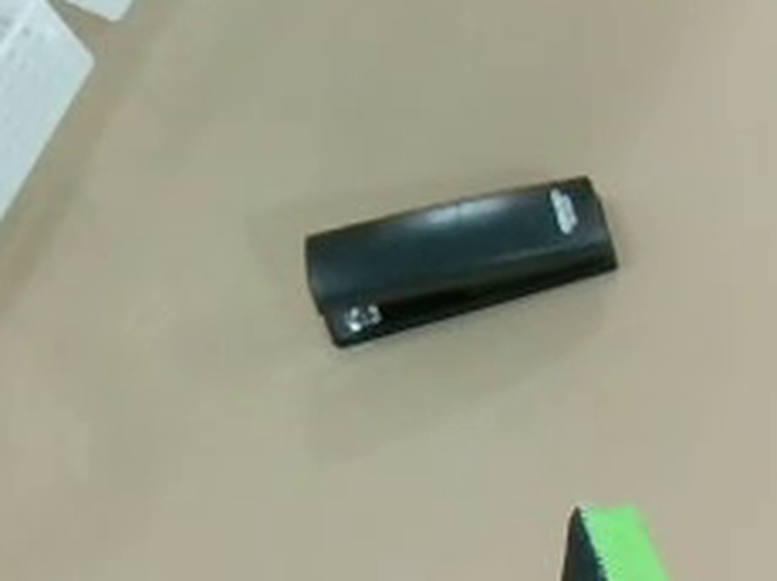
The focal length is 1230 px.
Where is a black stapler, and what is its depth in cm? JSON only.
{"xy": [413, 268], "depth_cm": 45.4}
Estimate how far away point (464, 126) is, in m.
0.509
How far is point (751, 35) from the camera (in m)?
0.471
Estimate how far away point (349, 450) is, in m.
0.484
